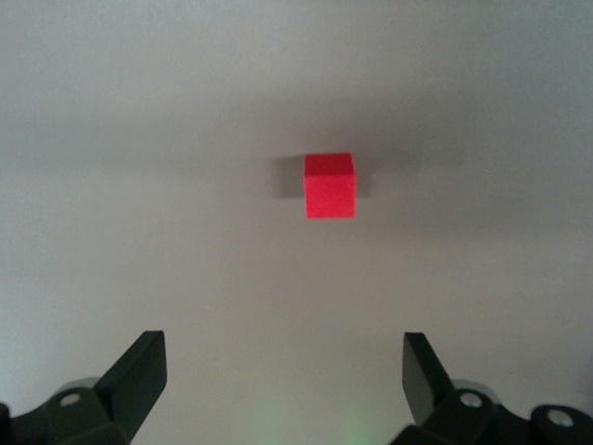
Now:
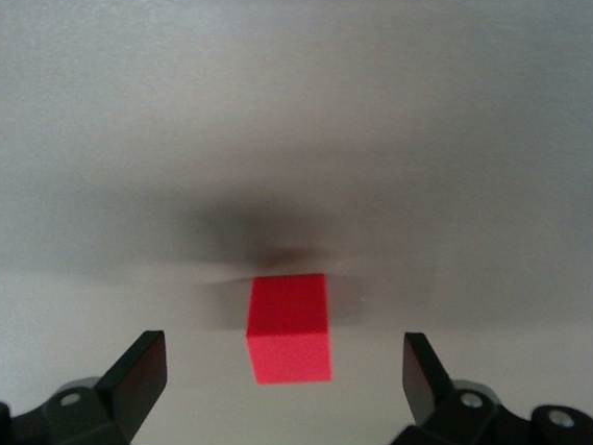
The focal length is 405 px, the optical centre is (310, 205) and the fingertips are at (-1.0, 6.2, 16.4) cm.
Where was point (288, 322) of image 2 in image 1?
[329, 172]
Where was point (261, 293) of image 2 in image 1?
[309, 160]
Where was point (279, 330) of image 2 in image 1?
[325, 173]
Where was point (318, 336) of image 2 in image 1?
[349, 177]
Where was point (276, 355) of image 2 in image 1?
[321, 192]
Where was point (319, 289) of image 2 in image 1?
[348, 160]
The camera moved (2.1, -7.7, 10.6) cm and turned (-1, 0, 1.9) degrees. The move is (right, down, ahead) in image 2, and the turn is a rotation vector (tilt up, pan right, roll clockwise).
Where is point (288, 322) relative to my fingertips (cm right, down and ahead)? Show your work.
Match in image 1: (329, 172)
Lens distortion: small
With the camera's turn undone = (329, 172) rotated by (1, 0, -1.9) degrees = (328, 164)
Shift in y = 164 - 322 = -158 px
Pixels from centre = 164 - 205 = -41 px
Depth = (focal length * move down - pixels from centre * move ahead) / shift = (405 * (-7.7) - (-41) * 10.6) / (-158) = (-3118.5 - (-434.6)) / (-158) = -2683.9 / (-158) = 17.0 cm
Right of the camera = (x - centre x) * depth / focal length = (288 - 310) * 17.0 / 405 = -0.9 cm
Down from the camera = (y - centre y) * depth / focal length = (322 - 205) * 17.0 / 405 = 4.9 cm
From the fingertips = (right, down, depth) - fingertips = (-0.9, 4.9, 17.0) - (-1.0, 6.2, 16.4) = (0.1, -1.3, 0.6) cm
Between the fingers? maybe
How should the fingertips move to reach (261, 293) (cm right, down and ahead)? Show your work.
Match in image 1: (309, 160)
Lens distortion: small
With the camera's turn undone = (309, 160) rotated by (1, 0, -1.9) degrees = (307, 153)
Shift in y = 153 - 293 = -140 px
Pixels from centre = 153 - 205 = -52 px
Depth = (focal length * move down - pixels from centre * move ahead) / shift = (405 * (-7.7) - (-52) * 10.6) / (-140) = (-3118.5 - (-551.2)) / (-140) = -2567.3 / (-140) = 18.3 cm
Right of the camera = (x - centre x) * depth / focal length = (261 - 310) * 18.3 / 405 = -2.2 cm
Down from the camera = (y - centre y) * depth / focal length = (293 - 205) * 18.3 / 405 = 4.0 cm
From the fingertips = (right, down, depth) - fingertips = (-2.2, 4.0, 18.3) - (-1.0, 6.2, 16.4) = (-1.2, -2.2, 1.9) cm
Between the fingers? no
